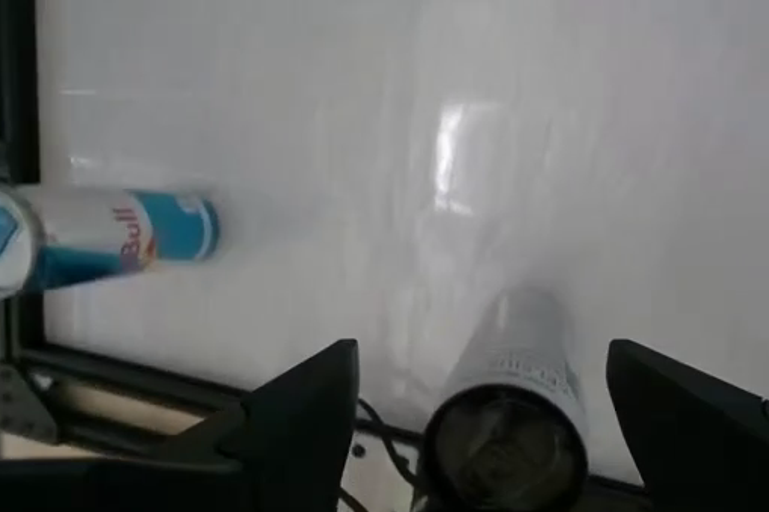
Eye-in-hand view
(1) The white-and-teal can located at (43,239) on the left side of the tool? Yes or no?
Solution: yes
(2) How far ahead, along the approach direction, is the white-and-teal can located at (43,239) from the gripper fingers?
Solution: 6 in
